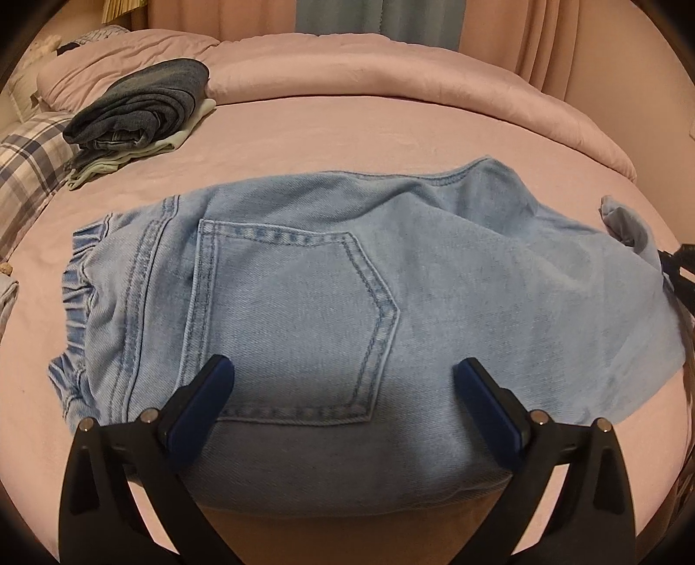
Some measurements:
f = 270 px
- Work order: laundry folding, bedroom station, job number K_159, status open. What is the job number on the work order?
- K_159
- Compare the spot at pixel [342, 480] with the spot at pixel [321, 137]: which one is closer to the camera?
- The spot at pixel [342, 480].
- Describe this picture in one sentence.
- A gripper's two jaws reach toward a light blue denim garment spread on a pink bed, with a small stack of folded clothes behind it and curtains in the background.
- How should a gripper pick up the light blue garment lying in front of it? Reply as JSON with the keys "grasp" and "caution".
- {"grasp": "pinch a fold of the cloth between the jaws and lift slowly", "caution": "it is soft and will sag, so keep it from dragging or bunching up"}
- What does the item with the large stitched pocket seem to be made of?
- Denim fabric
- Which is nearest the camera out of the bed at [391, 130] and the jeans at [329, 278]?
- The jeans.
